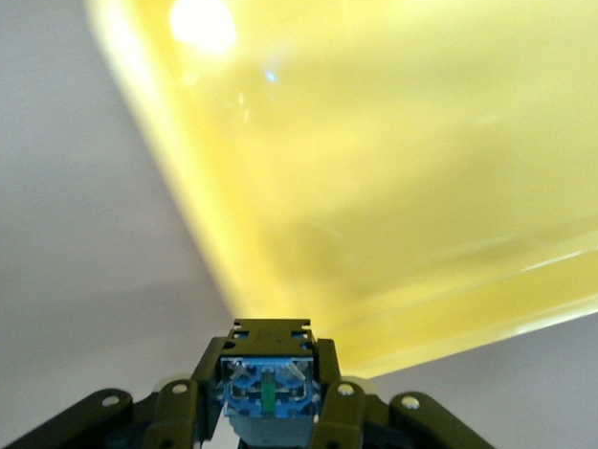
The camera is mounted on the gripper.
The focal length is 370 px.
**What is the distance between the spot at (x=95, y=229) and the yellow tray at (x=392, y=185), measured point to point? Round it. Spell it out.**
Seven inches

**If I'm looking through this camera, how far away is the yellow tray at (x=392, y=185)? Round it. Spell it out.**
Nine inches

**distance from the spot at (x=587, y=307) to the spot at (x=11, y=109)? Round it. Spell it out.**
Fourteen inches

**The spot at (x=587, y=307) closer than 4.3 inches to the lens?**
No

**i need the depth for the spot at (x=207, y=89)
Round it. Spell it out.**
Eight inches

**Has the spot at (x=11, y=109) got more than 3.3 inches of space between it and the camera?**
Yes

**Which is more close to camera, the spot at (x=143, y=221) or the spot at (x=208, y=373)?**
The spot at (x=208, y=373)

